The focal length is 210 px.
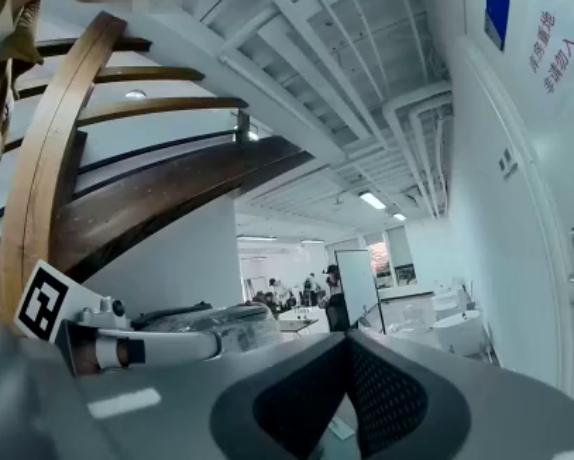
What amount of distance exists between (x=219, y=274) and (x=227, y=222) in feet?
2.131

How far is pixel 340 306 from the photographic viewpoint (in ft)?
8.363

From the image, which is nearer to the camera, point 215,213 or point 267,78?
point 267,78

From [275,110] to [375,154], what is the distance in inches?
42.20

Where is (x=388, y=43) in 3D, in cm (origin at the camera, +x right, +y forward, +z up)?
(60.1, 107.0, 129.9)

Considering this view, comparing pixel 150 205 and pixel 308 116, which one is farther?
pixel 308 116

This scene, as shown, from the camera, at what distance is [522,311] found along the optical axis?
696mm

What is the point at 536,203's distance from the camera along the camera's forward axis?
40.6cm

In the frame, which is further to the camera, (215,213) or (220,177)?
(215,213)

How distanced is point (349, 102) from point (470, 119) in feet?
2.902

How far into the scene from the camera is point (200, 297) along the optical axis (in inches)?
92.33

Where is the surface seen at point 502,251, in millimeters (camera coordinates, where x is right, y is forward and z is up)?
(1372, 928, -148)

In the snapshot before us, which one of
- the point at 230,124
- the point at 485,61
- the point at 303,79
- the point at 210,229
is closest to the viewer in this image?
the point at 485,61

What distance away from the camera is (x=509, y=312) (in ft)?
3.025

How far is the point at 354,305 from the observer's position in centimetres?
229.4

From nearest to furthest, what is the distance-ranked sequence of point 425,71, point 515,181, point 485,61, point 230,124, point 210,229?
point 485,61 → point 515,181 → point 425,71 → point 210,229 → point 230,124

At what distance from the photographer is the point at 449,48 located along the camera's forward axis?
0.757 metres

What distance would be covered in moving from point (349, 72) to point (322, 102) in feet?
1.194

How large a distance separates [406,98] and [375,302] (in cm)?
263.6

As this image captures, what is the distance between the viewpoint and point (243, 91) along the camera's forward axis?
4.162 ft

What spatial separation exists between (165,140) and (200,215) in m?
0.973

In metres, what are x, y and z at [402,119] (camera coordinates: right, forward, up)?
(0.913, 1.481, 0.945)

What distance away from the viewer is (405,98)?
46.63 inches
